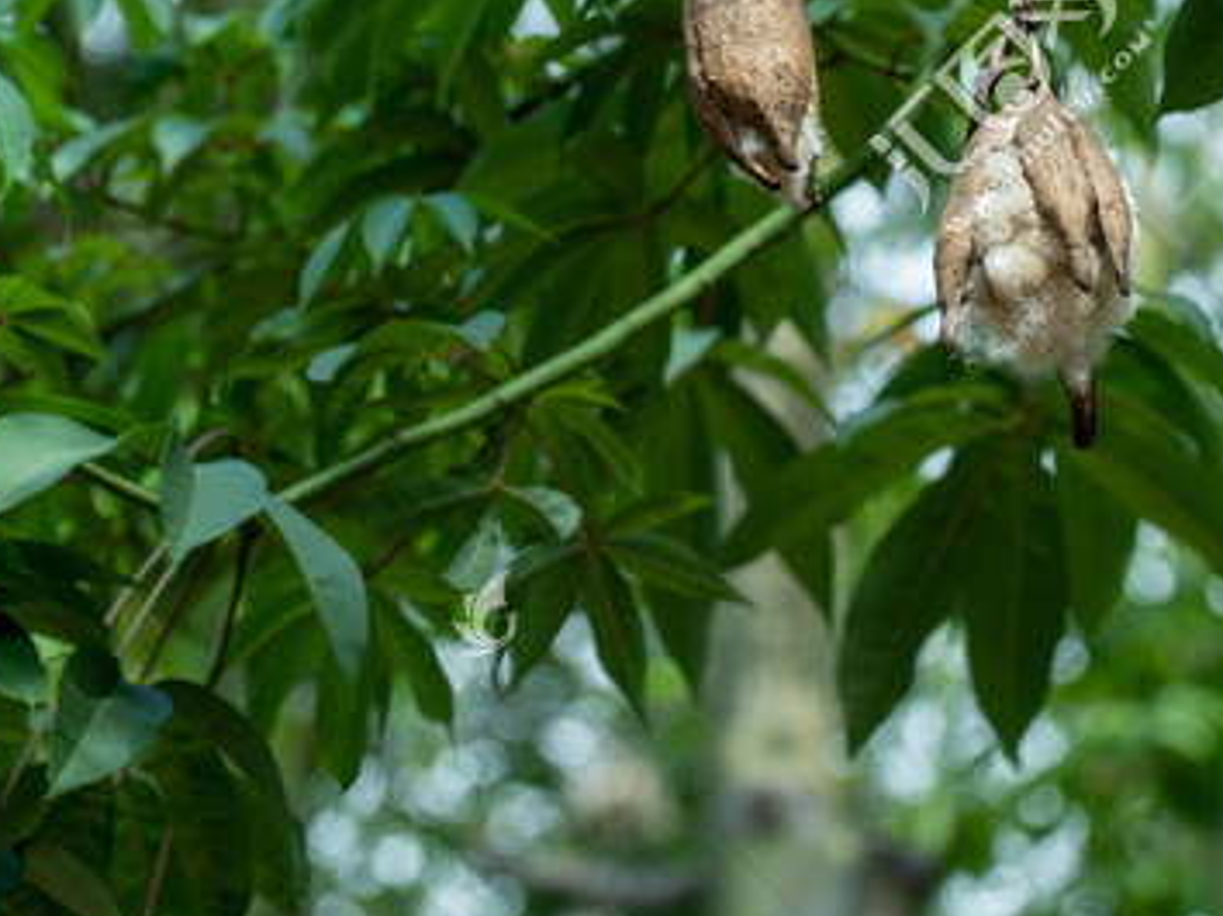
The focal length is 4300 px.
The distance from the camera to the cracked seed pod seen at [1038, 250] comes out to 1.45 m.
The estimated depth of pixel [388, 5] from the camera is 2.52 m.
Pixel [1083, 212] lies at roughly 1.45 m from the camera.
